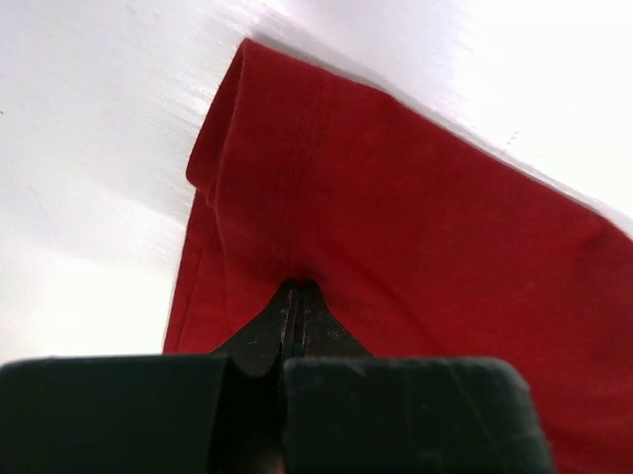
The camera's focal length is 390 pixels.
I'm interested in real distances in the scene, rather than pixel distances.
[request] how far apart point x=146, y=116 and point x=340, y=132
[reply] My estimate is 6.2 cm.
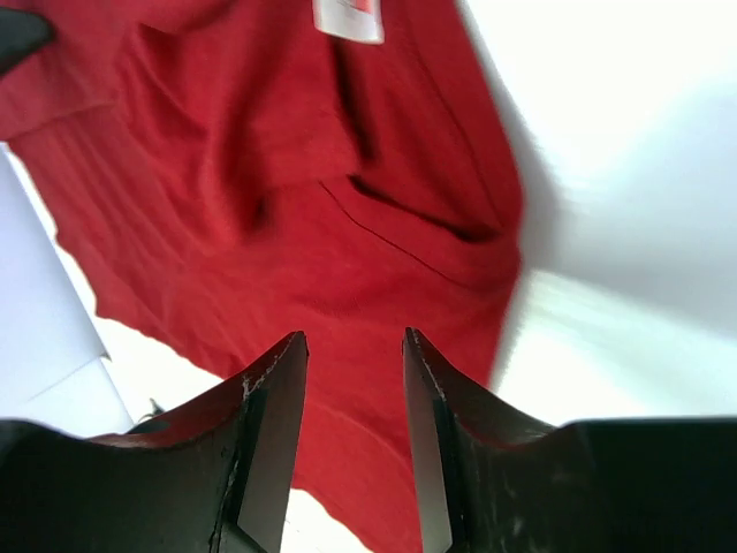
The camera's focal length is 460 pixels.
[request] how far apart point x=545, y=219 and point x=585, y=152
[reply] My estimate is 2.5 cm.
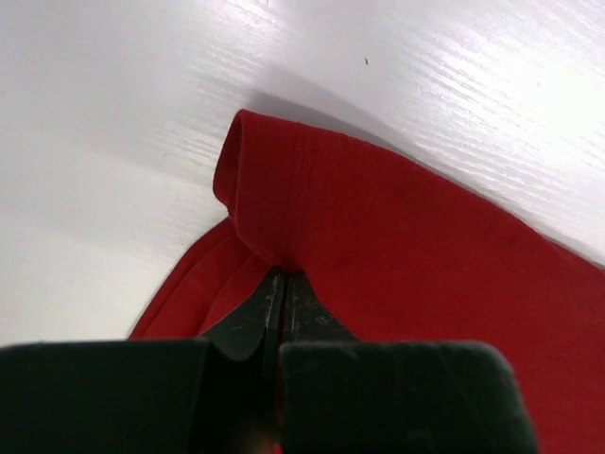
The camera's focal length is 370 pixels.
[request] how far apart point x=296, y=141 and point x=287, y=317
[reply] My estimate is 6.4 cm.
